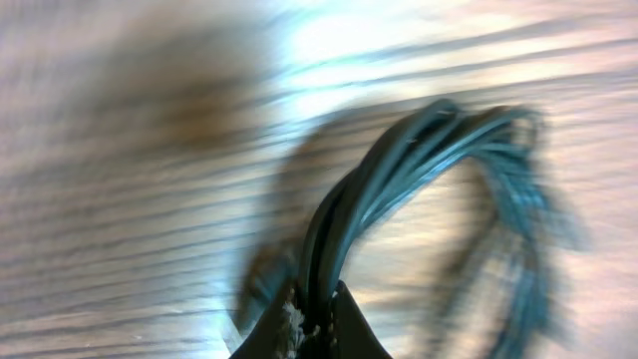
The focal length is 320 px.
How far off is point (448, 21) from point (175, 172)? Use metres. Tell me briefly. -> The vector from point (175, 172) to point (448, 21) has a length of 0.125 m.
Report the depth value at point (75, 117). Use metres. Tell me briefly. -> The camera sees point (75, 117) at a depth of 0.111 m.
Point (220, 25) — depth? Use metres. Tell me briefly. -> Seen from the camera, point (220, 25) lies at a depth of 0.114 m.
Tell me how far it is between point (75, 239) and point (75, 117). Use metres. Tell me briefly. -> Straight-line distance, point (75, 239) to point (75, 117): 0.047 m.
